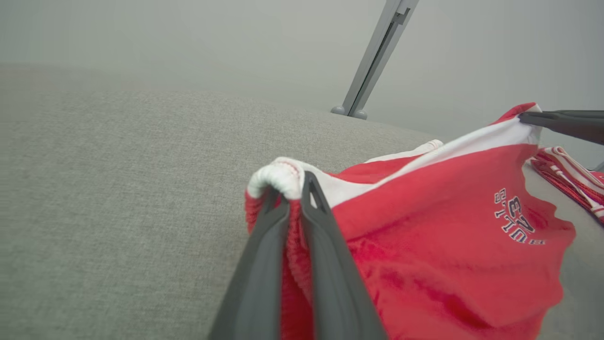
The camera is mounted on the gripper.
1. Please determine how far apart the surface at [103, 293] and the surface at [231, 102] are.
approx. 24.7 cm
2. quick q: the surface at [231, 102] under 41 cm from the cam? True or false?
true
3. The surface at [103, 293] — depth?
approx. 12.1 cm
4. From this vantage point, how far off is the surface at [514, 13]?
approx. 51.2 cm
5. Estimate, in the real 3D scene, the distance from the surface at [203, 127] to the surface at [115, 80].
approx. 15.2 cm
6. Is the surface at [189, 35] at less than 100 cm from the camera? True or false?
true
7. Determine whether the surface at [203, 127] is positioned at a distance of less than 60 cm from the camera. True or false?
true
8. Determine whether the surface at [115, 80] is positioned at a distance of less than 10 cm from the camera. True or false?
false
